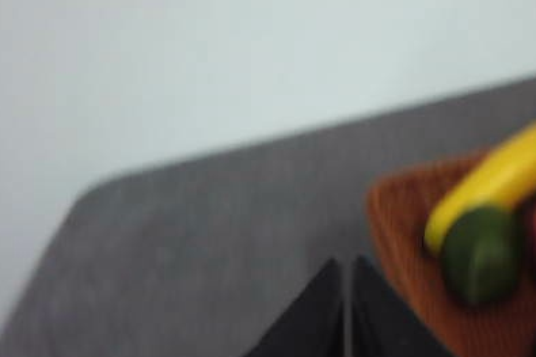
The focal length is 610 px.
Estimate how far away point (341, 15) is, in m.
0.730
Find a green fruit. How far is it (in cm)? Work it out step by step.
Location: (481, 255)
Opposite edges: (469, 210), (493, 299)
Size in pixels = √((493 - 469)² + (299 - 210)²) = 92 px
True size ≈ 6.1 cm
Depth = focal length · true size / size in pixels = 610 · 6.1 / 92 = 40.4 cm
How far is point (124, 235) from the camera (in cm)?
63.8
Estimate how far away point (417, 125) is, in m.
0.731
